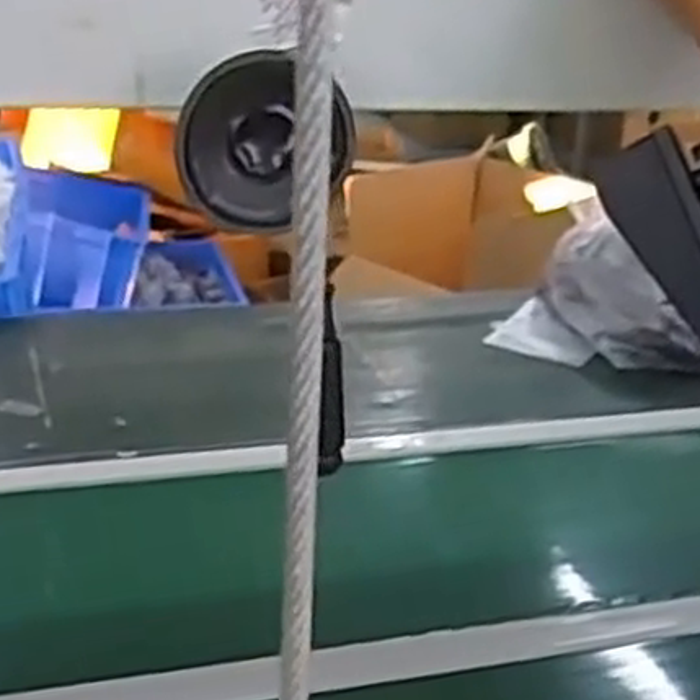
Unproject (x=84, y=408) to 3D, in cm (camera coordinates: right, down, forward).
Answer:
(-29.1, 6.5, 124.5)

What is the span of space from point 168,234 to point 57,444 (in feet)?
5.388

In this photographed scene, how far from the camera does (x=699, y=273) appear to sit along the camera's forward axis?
346 millimetres

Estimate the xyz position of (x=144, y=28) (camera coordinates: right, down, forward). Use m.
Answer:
(-0.057, -0.087, 0.324)

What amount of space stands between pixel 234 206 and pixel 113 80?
4.7cm

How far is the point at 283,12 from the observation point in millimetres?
334

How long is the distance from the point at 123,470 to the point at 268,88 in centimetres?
82.3

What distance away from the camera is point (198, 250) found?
108.37 inches

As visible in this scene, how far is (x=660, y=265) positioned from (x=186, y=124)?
0.478 ft

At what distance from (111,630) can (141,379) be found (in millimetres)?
457

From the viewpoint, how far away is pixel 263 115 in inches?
12.90

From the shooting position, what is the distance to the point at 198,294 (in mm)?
2720

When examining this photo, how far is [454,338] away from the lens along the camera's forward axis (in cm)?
159.1

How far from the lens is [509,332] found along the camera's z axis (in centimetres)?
155.4

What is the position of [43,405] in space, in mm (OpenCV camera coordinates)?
(-337, 62, 1248)

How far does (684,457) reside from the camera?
1.251 metres

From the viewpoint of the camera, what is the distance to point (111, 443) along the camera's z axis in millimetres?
1177
